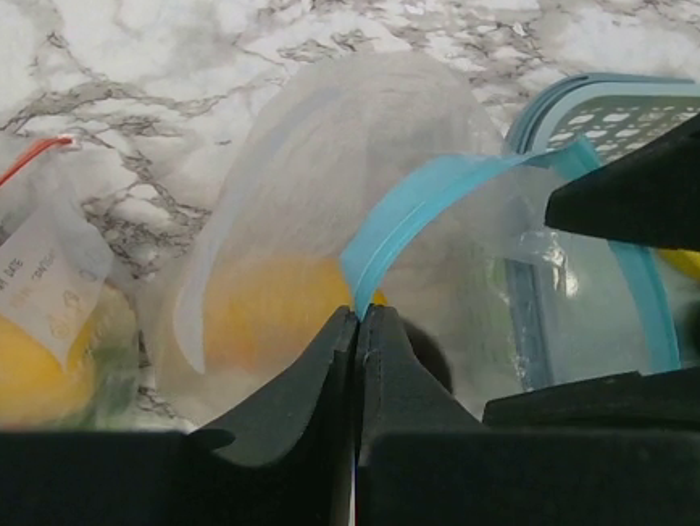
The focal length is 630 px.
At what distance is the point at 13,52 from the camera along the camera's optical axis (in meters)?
0.423

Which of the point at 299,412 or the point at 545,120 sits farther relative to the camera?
the point at 545,120

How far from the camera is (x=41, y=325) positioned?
0.292 metres

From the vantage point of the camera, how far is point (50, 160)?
40.1cm

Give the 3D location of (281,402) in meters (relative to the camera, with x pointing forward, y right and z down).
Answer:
(0.090, -0.009, 0.019)

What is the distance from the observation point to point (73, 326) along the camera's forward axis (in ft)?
1.004

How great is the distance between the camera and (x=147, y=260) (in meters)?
0.419

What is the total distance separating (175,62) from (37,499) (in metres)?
0.447

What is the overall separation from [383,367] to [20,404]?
0.836ft

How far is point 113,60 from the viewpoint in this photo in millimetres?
433

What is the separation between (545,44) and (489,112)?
0.080 metres

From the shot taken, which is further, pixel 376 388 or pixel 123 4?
pixel 123 4

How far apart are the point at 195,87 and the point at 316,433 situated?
0.401 meters

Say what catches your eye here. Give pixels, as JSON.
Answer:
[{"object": "clear plastic zip-top bag", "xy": [339, 152]}]

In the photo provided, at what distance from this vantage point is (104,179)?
1.382 ft

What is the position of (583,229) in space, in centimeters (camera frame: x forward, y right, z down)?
(22.5, 8.5, -1.2)

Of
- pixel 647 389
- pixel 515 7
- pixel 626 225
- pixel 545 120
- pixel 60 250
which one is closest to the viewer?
pixel 647 389

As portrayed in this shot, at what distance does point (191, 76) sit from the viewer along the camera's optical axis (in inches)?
17.34
